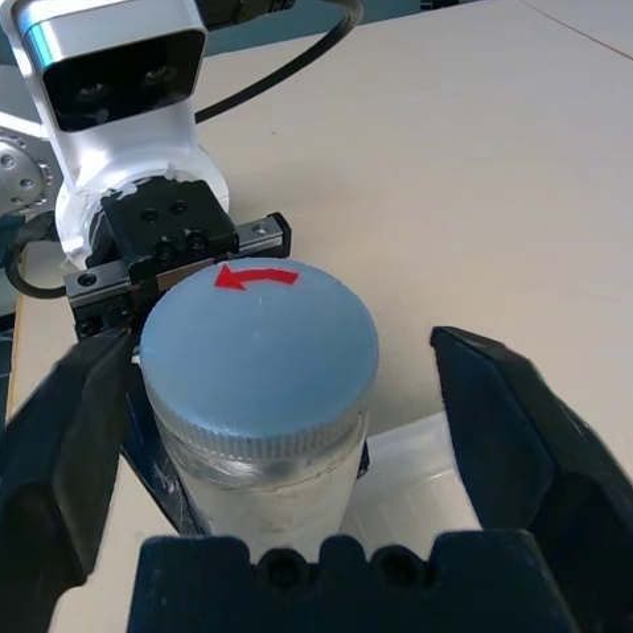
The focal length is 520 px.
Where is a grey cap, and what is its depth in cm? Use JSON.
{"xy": [258, 349], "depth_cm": 11.0}
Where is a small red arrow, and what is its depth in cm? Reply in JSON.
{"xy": [229, 279], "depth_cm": 12.5}
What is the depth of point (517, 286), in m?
0.334
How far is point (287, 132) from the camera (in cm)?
49.5
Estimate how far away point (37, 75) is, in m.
0.147
